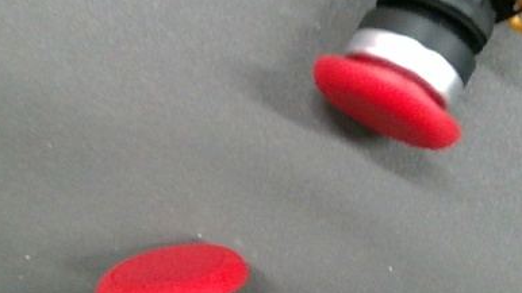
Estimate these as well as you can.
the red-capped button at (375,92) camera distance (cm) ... 11.7
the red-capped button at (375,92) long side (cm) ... 3.6
